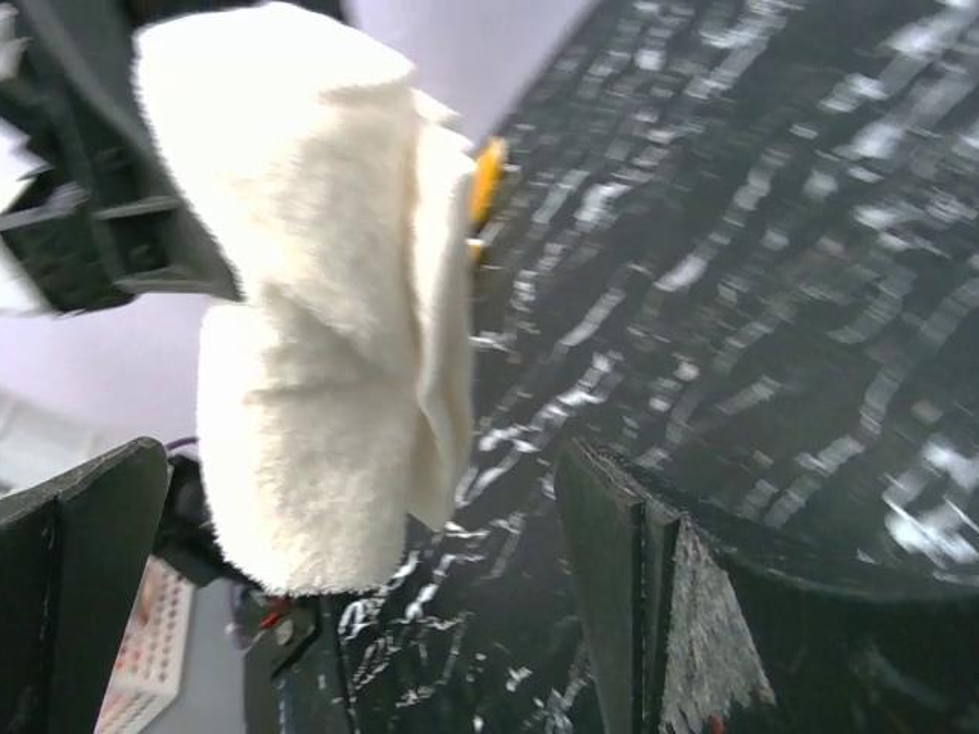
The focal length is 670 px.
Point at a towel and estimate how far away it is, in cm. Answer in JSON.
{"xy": [315, 156], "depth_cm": 15.9}
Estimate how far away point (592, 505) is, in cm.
12.2
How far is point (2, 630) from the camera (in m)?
0.084
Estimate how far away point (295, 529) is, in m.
0.187
